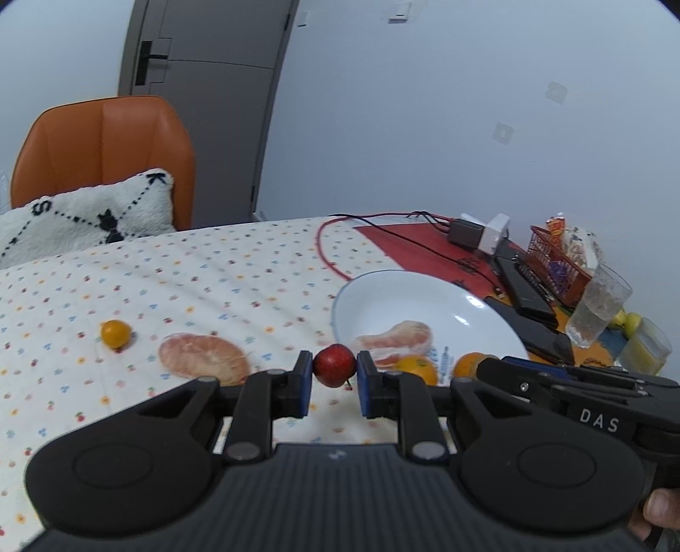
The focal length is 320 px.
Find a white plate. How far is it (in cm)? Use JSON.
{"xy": [395, 292], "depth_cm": 34.1}
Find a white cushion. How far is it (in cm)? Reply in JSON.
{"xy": [85, 216], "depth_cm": 49.1}
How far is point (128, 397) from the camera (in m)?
0.186
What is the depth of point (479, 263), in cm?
54.3
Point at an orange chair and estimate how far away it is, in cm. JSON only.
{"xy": [101, 156], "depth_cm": 56.5}
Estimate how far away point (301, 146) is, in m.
1.447
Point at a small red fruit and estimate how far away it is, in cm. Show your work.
Position in the image: (334, 364)
Edge pixels: (319, 381), (350, 350)
Size in the image = sqrt((350 - 319)^2 + (381 - 350)^2) = 44 px
True size: about 2.0 cm
Depth = focal length * true size / size in the image = 320 * 2.0 / 44 = 14.5 cm
